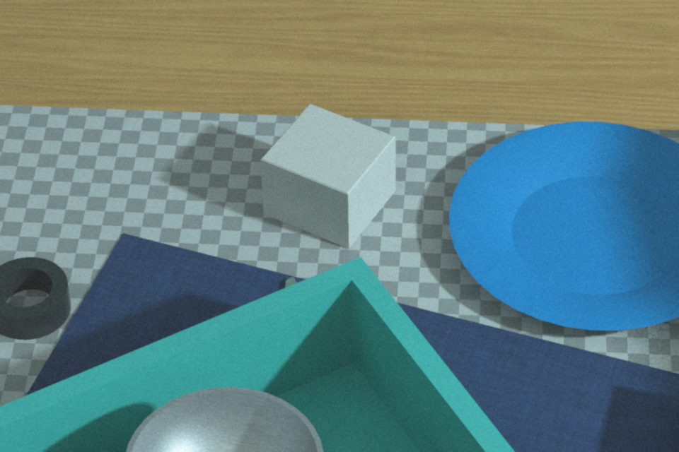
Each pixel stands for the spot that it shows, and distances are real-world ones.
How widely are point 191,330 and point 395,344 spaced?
113 millimetres

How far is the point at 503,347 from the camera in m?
1.271

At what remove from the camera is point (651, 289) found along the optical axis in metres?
1.294

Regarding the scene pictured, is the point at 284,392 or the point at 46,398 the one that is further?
the point at 284,392

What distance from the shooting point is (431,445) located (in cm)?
119.2

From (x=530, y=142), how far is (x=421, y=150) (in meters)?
0.071

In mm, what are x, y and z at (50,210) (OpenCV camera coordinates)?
(-184, -10, 1360)

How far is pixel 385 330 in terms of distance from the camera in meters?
1.190

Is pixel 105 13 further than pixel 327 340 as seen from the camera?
Yes

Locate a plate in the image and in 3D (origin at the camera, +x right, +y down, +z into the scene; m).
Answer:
(575, 224), at (0.148, -0.001, 1.338)

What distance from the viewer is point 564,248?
4.342 ft

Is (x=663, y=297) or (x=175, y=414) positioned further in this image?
(x=663, y=297)

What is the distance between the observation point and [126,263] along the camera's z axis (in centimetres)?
132.4

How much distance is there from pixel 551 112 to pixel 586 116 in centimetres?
3.9

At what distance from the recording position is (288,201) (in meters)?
1.332

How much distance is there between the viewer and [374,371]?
48.49 inches

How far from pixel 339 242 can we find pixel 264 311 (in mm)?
149

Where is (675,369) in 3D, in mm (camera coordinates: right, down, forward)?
(198, 84, 1259)
